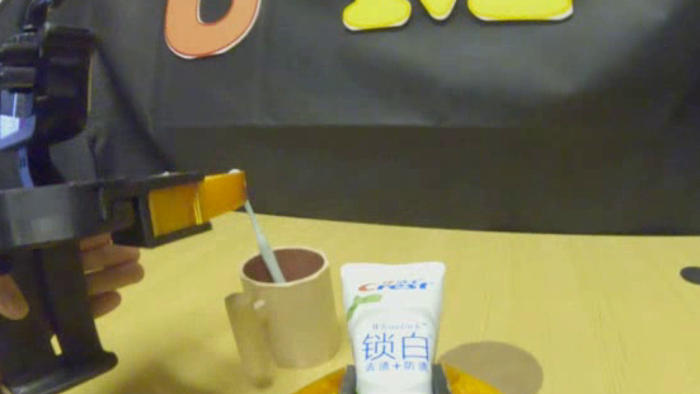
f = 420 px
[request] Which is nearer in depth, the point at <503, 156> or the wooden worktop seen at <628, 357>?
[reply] the wooden worktop seen at <628, 357>
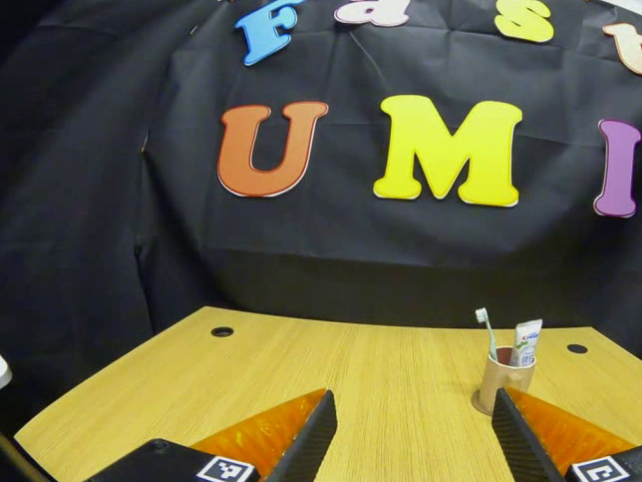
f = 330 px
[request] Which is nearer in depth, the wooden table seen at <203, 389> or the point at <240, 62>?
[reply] the wooden table seen at <203, 389>
